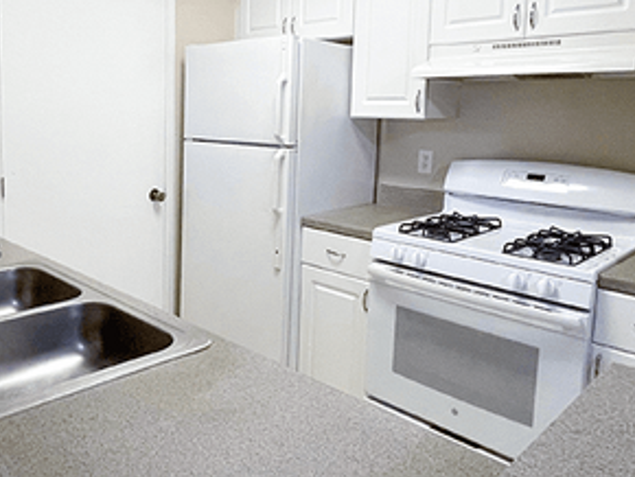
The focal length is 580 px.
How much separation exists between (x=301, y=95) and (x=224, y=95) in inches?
15.6

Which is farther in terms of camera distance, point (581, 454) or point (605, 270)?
point (605, 270)

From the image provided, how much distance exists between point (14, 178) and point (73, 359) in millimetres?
1291

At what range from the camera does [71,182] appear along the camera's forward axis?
95.0 inches

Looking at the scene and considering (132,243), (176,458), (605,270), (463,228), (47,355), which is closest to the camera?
(176,458)

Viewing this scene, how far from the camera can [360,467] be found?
30.6 inches

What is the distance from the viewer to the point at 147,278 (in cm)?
281

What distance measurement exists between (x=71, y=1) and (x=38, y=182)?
80 centimetres

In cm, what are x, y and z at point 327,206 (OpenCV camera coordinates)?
(2, -16, 266)

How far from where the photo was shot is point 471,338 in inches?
81.2

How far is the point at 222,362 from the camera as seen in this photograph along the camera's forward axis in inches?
40.7

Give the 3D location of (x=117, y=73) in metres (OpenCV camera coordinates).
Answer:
(-0.93, -0.77, 2.48)

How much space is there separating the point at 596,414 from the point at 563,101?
78.2 inches

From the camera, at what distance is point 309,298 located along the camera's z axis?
2540 millimetres

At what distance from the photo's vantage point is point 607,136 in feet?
7.78

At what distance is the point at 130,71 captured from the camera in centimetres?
253

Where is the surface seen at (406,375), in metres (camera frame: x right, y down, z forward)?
(0.28, 0.47, 2.23)

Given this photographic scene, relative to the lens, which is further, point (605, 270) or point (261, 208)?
point (261, 208)

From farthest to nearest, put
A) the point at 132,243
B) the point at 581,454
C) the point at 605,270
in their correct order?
the point at 132,243 > the point at 605,270 > the point at 581,454

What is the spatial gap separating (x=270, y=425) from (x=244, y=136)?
5.98 ft

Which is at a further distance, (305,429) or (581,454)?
(305,429)

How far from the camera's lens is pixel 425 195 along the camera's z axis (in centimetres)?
279

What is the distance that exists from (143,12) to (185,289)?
1.38m
